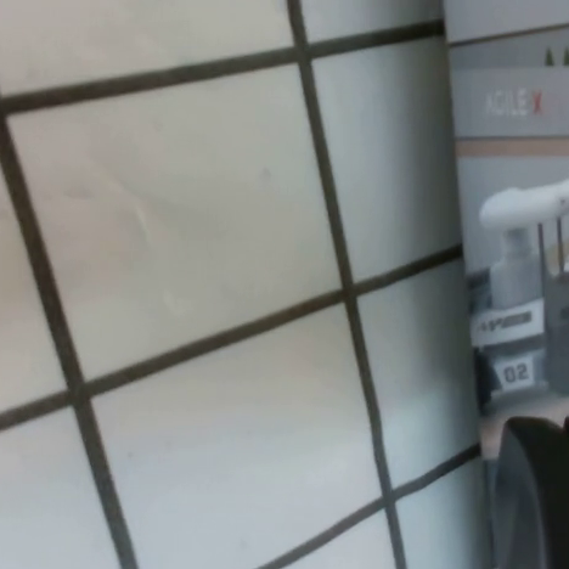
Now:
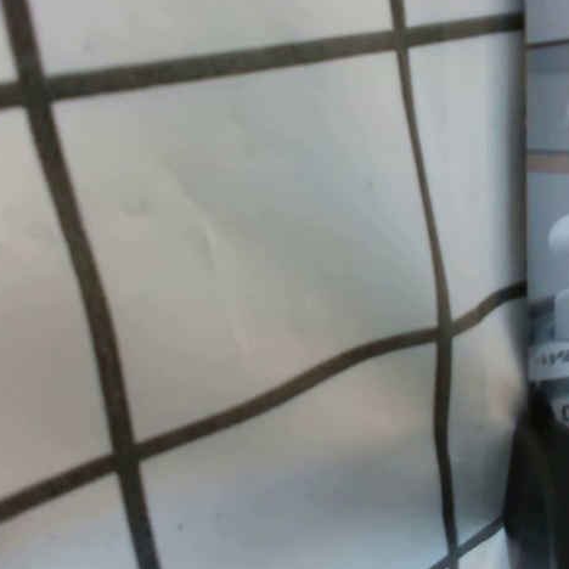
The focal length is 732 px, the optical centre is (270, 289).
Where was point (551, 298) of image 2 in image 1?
[486, 270]
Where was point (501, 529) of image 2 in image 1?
[454, 472]
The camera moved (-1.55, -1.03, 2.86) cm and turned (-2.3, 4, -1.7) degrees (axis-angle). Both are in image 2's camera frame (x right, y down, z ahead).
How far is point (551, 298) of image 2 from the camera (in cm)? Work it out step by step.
Same point in image 1: (486, 270)
Lens distortion: small
With the camera's turn undone = (486, 270) rotated by (2.3, -4, 1.7) degrees = (433, 247)
Disparity in x = 433 − 551 = -118 px
Pixels from centre = 433 − 270 = 163 px
Depth = (focal length × move right − pixels from centre × move ahead) ÷ disparity = (732 × (-1.55) − 163 × 2.86) ÷ (-118) = (-1134.6 − 466.18) ÷ (-118) = -1600.78 ÷ (-118) = 13.6 cm
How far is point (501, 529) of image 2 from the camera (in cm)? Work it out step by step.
Same point in image 1: (454, 472)
Lens distortion: small
With the camera's turn undone = (454, 472) rotated by (2.3, -4, 1.7) degrees = (394, 443)
Disparity in x = 394 − 501 = -107 px
Pixels from centre = 394 − 270 = 124 px
Depth = (focal length × move right − pixels from centre × move ahead) ÷ disparity = (732 × (-1.55) − 124 × 2.86) ÷ (-107) = (-1134.6 − 354.64) ÷ (-107) = -1489.24 ÷ (-107) = 13.9 cm
